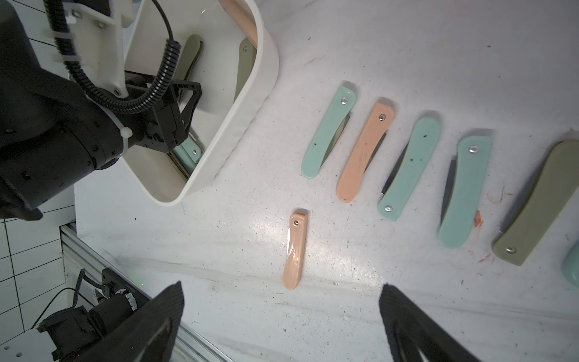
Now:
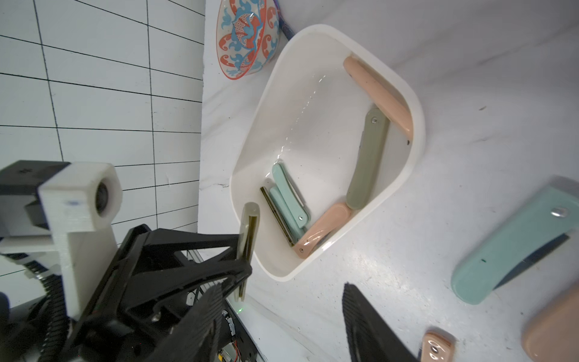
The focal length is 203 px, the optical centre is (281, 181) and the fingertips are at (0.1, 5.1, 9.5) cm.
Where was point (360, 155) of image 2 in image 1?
[237, 82]
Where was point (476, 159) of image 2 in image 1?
[308, 76]
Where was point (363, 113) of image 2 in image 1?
[238, 45]
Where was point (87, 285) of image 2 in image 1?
out of view
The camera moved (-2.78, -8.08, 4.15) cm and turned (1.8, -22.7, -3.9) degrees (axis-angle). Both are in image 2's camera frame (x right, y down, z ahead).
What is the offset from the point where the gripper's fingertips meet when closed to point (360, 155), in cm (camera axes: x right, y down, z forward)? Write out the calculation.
In image 1: (237, 82)
Lens distortion: small, but non-square pixels can throw off triangulation
Estimated depth ≈ 21.4 cm
Right of the camera ≈ 8.4 cm
Down from the camera ≈ -2.5 cm
Offset = (right, down, depth) - fingertips = (8.4, -2.5, 21.4) - (0.1, 5.1, 9.5) = (8.3, -7.6, 11.9) cm
Is that point where the fingertips would close? no
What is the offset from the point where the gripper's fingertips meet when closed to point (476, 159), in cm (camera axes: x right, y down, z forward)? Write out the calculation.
In image 1: (308, 76)
Lens distortion: small, but non-square pixels can throw off triangulation
Estimated depth ≈ 15.5 cm
Right of the camera ≈ 15.0 cm
Down from the camera ≈ -1.5 cm
Offset = (right, down, depth) - fingertips = (15.0, -1.5, 15.5) - (0.1, 5.1, 9.5) = (14.9, -6.6, 6.0) cm
Is that point where the fingertips would close? no
